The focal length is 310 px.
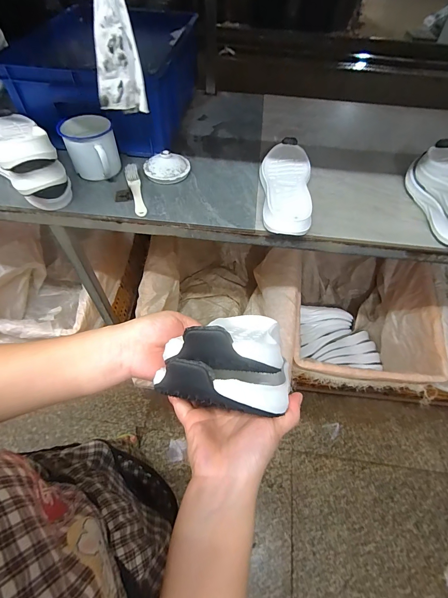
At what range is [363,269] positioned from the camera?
4.334ft

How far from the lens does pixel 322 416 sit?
1.340 meters

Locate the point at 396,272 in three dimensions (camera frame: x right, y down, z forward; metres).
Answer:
(0.667, -0.101, 1.182)

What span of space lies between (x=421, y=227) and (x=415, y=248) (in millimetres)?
68

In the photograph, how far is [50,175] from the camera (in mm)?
541

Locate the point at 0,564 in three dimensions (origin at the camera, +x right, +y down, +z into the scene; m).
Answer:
(-0.116, 0.138, 0.159)

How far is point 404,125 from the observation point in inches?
34.76

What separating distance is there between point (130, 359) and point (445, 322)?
104.6cm

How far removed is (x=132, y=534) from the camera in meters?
0.334

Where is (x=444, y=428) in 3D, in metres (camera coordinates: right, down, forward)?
(0.965, 0.568, 1.340)

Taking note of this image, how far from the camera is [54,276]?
57.16 inches

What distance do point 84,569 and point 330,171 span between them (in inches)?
31.14

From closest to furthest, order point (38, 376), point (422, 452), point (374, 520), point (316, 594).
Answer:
point (38, 376)
point (316, 594)
point (374, 520)
point (422, 452)

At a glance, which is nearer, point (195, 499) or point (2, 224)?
point (195, 499)

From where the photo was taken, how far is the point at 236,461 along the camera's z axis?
249mm

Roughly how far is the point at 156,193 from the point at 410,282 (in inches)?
37.81

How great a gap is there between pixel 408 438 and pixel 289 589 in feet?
2.446

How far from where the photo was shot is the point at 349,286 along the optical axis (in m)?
1.382

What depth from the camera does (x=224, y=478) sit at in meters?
0.244

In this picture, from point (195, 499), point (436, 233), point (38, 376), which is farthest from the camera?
point (436, 233)

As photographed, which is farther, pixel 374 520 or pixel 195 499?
pixel 374 520

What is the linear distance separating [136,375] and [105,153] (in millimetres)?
515
